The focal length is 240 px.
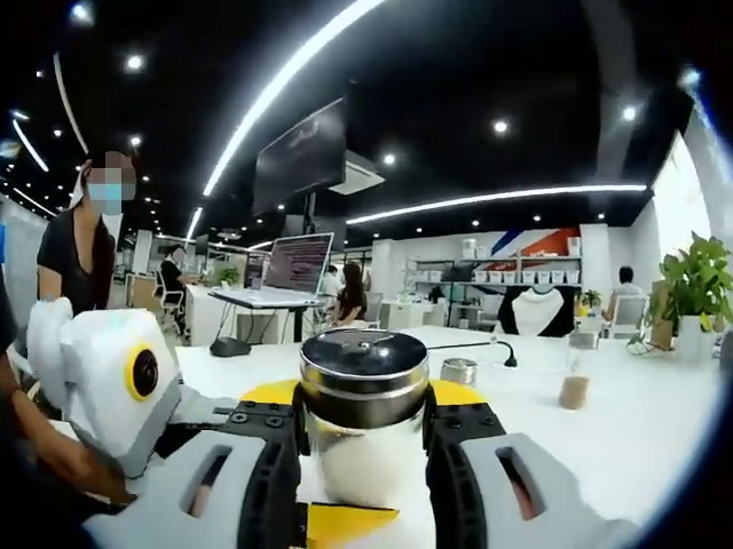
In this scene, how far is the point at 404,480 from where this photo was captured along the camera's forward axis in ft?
0.285

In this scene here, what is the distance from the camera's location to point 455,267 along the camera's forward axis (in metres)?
3.747

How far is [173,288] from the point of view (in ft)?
8.408

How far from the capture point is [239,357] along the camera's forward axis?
44.3 cm

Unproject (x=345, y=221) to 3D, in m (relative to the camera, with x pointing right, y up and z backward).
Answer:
(-0.182, 0.501, -2.231)

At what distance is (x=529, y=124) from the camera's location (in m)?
1.920

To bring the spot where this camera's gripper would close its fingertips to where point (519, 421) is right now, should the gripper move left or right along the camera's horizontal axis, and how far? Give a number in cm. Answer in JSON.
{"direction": "right", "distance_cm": 19.7}

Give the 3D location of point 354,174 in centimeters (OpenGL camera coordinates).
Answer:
(-14.0, 137.7, -312.4)

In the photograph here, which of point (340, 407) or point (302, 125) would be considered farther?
point (302, 125)

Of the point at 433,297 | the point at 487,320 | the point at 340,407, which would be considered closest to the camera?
the point at 340,407

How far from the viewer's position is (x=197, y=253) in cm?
354.8

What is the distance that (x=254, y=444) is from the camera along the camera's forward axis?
0.052 meters

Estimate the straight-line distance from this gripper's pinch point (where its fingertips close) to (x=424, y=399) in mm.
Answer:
35

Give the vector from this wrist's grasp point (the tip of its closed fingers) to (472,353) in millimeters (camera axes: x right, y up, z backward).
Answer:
(305, -178, -506)

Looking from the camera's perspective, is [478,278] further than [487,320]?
Yes

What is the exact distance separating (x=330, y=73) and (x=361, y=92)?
0.403m

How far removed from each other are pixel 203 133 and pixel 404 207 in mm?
3735

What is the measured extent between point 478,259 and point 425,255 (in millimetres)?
1345

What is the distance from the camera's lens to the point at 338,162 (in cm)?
67.7

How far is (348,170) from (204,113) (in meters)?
2.147

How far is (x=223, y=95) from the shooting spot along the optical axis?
1.794m

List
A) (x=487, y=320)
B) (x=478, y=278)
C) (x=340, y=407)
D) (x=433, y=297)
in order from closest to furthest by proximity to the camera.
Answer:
(x=340, y=407), (x=487, y=320), (x=478, y=278), (x=433, y=297)

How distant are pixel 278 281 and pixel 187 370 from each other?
0.603 m

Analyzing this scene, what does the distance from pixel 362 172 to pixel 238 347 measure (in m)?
3.007

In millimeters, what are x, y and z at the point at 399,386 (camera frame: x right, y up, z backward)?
(13, -43, -86)

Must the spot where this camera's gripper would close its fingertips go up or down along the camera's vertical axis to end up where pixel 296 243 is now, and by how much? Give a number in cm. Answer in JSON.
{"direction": "up", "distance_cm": 17.9}

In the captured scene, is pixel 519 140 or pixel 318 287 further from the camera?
pixel 519 140
